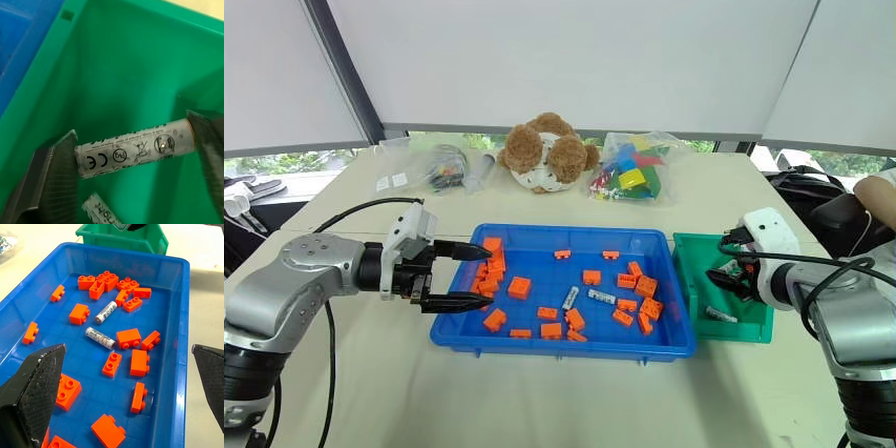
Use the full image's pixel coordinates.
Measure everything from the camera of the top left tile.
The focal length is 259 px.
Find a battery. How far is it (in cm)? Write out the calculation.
Position in the image: (132, 144)
Opposite edges: (131, 133), (138, 164)
Apparent size = sqrt((138 - 131)^2 + (164 - 133)^2) = 32 px
Real size ≈ 1.2 cm
Distance = focal length * real size / apparent size = 259 * 1.2 / 32 = 9.7 cm
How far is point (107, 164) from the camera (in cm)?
10.1
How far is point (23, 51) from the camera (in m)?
0.137
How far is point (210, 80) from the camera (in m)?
0.170
